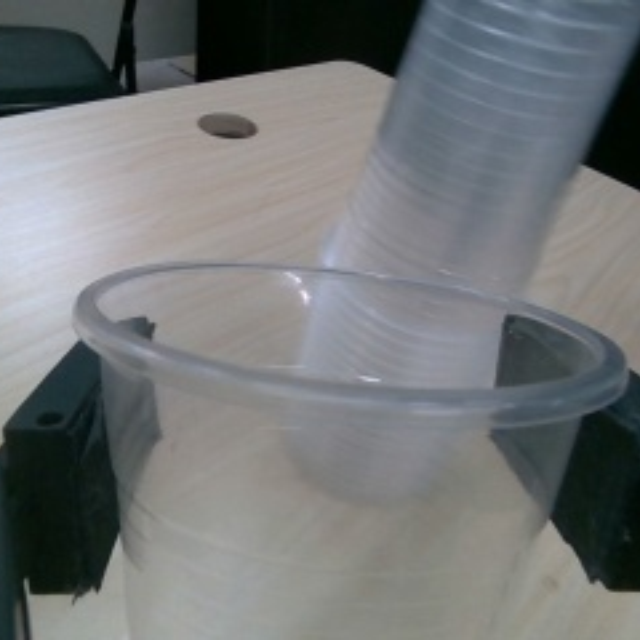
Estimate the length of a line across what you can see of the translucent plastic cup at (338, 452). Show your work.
Actual size ≈ 5.5 cm
Endpoints: (113, 452), (566, 452)
Size in pixels = 566 - 113 = 453 px
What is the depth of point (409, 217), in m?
0.162
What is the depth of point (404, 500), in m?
0.061
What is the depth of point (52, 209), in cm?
34.6
